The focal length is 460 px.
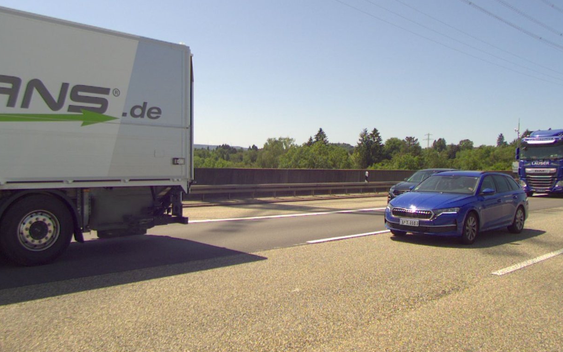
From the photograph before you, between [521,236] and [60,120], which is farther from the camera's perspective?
[521,236]

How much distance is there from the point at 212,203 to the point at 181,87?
9.94 m

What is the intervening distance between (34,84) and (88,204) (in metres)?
2.07

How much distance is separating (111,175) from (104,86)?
4.60 ft

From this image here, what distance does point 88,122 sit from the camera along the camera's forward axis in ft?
23.4

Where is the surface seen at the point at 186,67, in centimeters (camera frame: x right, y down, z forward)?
(-168, -185, 802)

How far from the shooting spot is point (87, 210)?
7581 mm

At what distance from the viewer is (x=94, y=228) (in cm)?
757

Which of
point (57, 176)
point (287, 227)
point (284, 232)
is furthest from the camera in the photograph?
point (287, 227)

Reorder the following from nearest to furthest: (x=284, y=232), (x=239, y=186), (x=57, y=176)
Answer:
1. (x=57, y=176)
2. (x=284, y=232)
3. (x=239, y=186)

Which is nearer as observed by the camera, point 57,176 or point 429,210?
point 57,176

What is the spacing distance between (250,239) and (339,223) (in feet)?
13.1

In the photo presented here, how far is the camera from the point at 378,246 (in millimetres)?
8944

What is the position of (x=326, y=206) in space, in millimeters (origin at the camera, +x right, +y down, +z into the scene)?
(1747, 1152, 18377)

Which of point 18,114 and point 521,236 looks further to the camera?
point 521,236

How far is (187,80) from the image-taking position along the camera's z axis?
8.40 m

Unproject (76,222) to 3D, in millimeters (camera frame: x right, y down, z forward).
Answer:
(-3815, 837, 8311)

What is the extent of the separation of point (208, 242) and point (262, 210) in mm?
7018

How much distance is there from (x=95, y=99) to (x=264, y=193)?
49.2ft

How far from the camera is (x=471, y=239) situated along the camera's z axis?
9515mm

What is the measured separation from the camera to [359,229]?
453 inches

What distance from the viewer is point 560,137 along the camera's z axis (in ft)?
88.5

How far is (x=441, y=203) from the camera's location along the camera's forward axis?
9.45m
